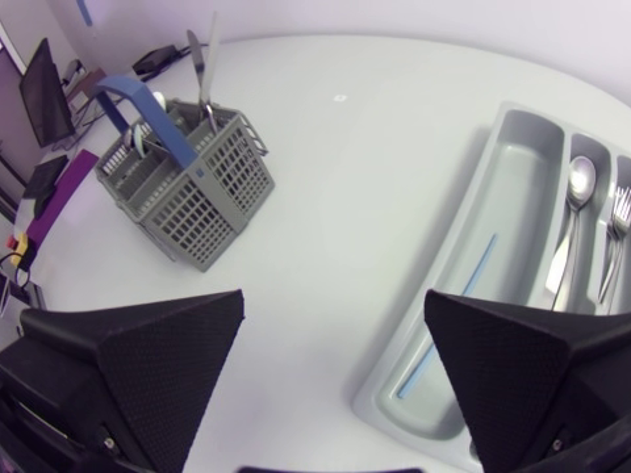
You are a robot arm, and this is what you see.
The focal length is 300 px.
Query: Which is closer to the camera if you compare the surface at (406, 308) and the surface at (548, 386)?
Result: surface at (548, 386)
Query: Which is closer to the camera if you compare the surface at (284, 425) and the surface at (93, 197)?
Result: surface at (284, 425)
Query: Which is closer to the camera if you compare the surface at (409, 333) and the surface at (380, 122)?
Result: surface at (409, 333)
Query: Tell me the distance between the camera and the surface at (571, 176). (in metres)
Result: 0.233
Query: What distance is there between the surface at (380, 122) and the surface at (284, 425), in metres?
Result: 0.380
Query: What is the distance between the surface at (571, 176) and the surface at (93, 197), measured point to point, in metres?
Result: 0.831
Query: I need the actual distance from the surface at (409, 333) to the surface at (548, 386), not the on-screen one. (in metres)
Result: 0.172
